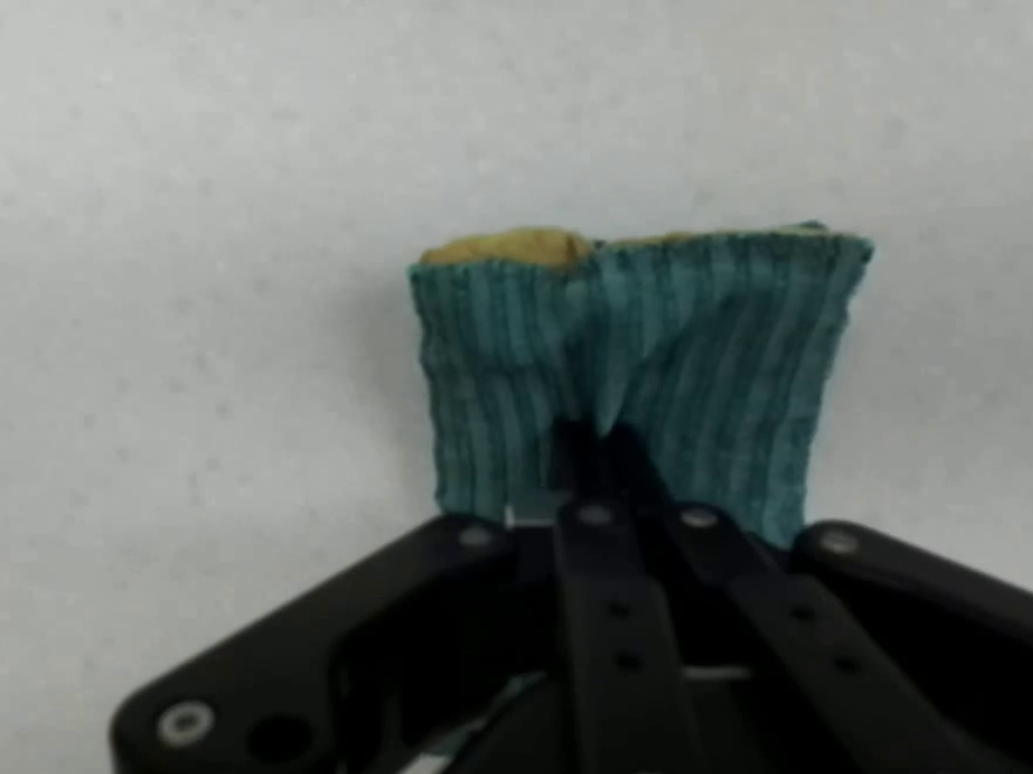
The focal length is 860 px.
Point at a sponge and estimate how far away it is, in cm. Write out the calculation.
Pixel: (666, 333)
Opposite edges: (420, 350), (823, 386)
Apparent size = √((823 − 420)² + (386 − 350)²) = 405 px
Real size ≈ 7.4 cm
Distance = focal length × real size ÷ apparent size = 860 × 7.4 ÷ 405 = 15.7 cm
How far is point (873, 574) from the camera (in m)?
0.113
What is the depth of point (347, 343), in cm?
18.2
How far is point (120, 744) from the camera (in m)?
0.080
